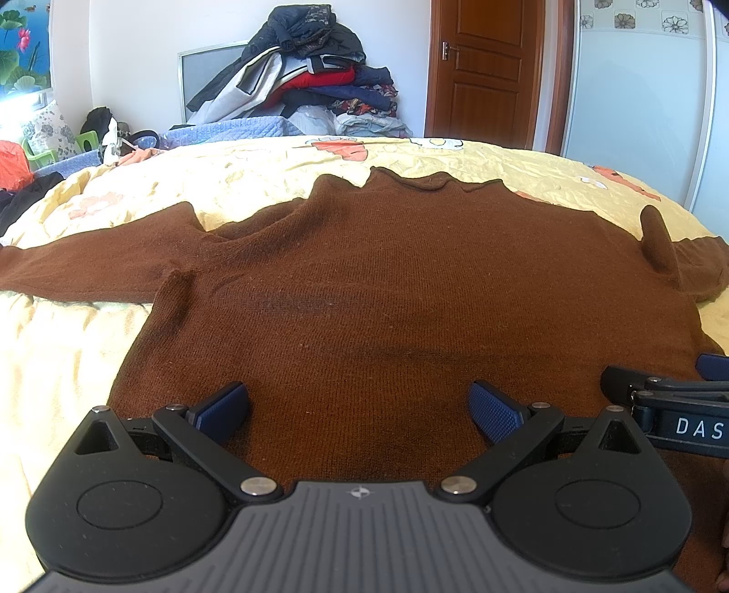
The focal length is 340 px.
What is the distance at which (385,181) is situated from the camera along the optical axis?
0.353 m

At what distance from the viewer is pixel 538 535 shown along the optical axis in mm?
43

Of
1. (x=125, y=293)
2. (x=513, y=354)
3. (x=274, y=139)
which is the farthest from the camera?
(x=274, y=139)

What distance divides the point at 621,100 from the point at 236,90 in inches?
65.40

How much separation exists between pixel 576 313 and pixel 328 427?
168mm

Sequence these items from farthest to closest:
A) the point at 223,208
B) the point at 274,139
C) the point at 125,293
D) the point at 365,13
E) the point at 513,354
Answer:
1. the point at 365,13
2. the point at 274,139
3. the point at 223,208
4. the point at 125,293
5. the point at 513,354

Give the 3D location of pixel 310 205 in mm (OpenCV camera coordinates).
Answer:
(-41, -80, 265)

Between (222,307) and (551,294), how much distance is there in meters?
0.208

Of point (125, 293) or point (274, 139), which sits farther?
point (274, 139)

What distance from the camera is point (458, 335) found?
0.174 metres

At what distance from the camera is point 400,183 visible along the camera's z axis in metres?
0.356

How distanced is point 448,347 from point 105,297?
0.228 m

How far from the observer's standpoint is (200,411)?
3.80 inches

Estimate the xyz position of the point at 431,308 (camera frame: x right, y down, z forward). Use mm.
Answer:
(40, 2, 190)

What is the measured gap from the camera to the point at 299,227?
0.811 ft

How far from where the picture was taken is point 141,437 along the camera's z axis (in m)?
0.079

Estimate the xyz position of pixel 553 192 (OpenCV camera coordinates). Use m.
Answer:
(0.260, -0.151, 0.392)

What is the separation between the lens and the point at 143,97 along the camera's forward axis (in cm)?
179.7

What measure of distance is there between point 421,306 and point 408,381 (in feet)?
0.173

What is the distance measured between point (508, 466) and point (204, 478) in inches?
2.60

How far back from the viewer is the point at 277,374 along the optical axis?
15.5 centimetres

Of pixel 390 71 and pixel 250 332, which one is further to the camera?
pixel 390 71
